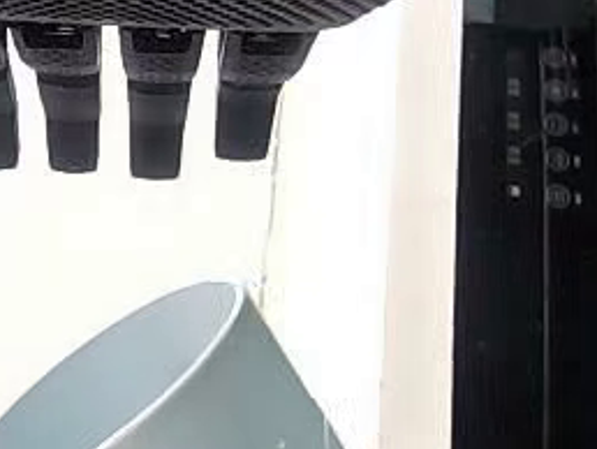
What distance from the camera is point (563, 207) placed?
0.488 m

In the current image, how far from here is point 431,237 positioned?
464 millimetres

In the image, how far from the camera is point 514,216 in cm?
48.1

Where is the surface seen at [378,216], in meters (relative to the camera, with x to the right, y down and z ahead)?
(0.050, -0.007, 0.494)

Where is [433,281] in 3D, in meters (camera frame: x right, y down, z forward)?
(0.077, 0.032, 0.460)

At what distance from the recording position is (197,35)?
13.3 cm

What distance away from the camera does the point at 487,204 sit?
0.479 meters

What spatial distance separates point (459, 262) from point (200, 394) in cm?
35.1

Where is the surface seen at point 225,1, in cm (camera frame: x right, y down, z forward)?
(-0.9, -2.7, 8.3)

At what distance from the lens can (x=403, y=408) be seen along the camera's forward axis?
1.479 feet

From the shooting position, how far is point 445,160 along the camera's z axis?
47.2 cm

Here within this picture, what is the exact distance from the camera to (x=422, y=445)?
44.7cm

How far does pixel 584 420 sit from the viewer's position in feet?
1.560
